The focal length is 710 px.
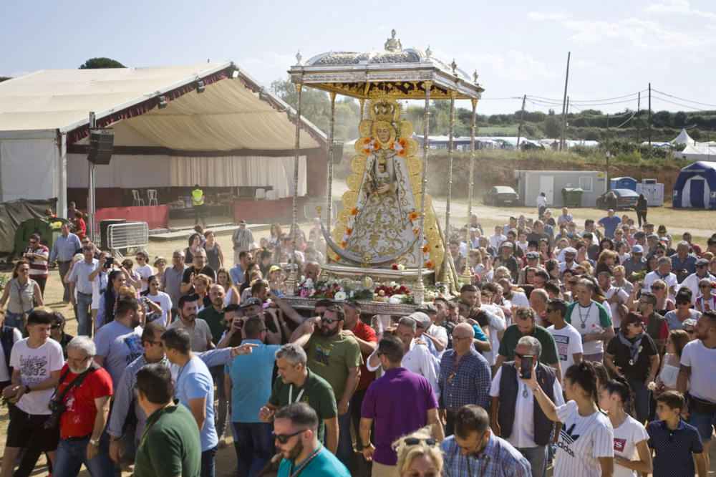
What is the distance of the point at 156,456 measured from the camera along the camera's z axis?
3.78 meters

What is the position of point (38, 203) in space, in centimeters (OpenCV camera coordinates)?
(-863, -94, 1927)

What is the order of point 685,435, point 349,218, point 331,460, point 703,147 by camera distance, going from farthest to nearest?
point 703,147, point 349,218, point 685,435, point 331,460

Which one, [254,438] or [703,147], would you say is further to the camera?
[703,147]

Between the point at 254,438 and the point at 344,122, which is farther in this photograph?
the point at 344,122

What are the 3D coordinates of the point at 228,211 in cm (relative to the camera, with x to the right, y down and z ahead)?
(-553, -115, 3055)

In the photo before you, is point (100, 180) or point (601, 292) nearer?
point (601, 292)

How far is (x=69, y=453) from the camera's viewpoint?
520cm

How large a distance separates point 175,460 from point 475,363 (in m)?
2.61

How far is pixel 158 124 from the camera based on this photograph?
31109 mm

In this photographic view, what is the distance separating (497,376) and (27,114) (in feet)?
67.1

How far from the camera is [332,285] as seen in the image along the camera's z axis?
9125mm

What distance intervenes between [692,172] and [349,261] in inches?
1305

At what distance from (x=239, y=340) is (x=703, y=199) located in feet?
121

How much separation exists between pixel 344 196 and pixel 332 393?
19.7ft

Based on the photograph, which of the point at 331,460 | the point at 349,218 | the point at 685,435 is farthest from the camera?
the point at 349,218

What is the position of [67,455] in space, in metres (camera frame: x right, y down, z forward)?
(-2.12, 1.58, 5.20)

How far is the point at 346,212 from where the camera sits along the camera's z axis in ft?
34.6

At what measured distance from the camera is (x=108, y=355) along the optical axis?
5977 millimetres

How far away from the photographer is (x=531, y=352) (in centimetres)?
496

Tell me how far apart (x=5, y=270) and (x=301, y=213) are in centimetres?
1499

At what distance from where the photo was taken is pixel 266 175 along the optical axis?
1341 inches

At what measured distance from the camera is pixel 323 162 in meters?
32.3
